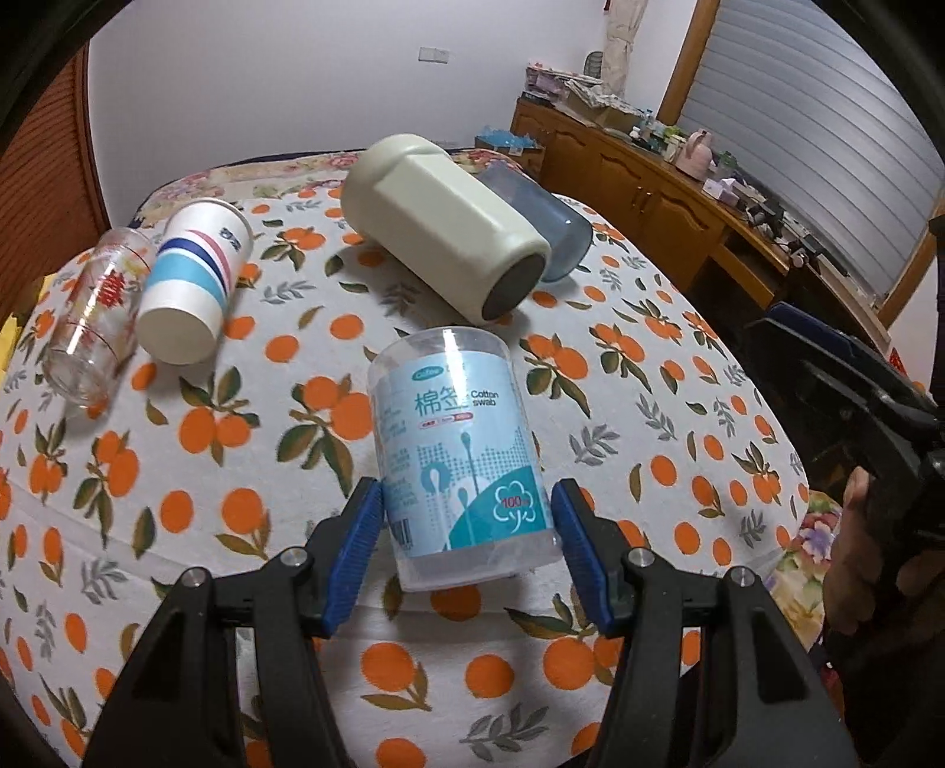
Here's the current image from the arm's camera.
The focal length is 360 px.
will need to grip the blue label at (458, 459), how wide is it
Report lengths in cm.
Looks like 4.8 cm.
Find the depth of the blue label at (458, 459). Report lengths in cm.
Roughly 9.8 cm.
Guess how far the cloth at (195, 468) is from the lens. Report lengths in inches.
5.3 in.
